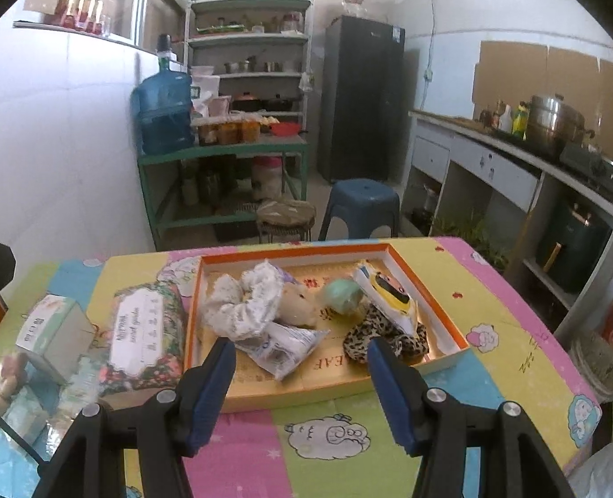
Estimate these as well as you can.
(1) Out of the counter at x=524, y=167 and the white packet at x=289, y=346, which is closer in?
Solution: The white packet.
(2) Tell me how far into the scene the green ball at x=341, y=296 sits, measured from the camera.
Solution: About 30.8 centimetres.
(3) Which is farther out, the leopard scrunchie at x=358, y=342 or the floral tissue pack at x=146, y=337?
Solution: The leopard scrunchie.
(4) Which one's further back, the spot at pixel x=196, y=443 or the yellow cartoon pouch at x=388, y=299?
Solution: The yellow cartoon pouch at x=388, y=299.
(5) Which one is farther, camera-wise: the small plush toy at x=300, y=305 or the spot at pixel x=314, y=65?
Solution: The spot at pixel x=314, y=65.
